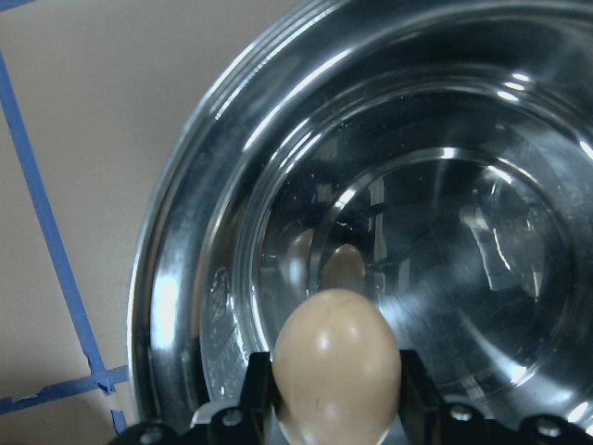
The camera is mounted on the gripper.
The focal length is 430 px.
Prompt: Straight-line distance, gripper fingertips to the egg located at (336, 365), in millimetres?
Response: 33

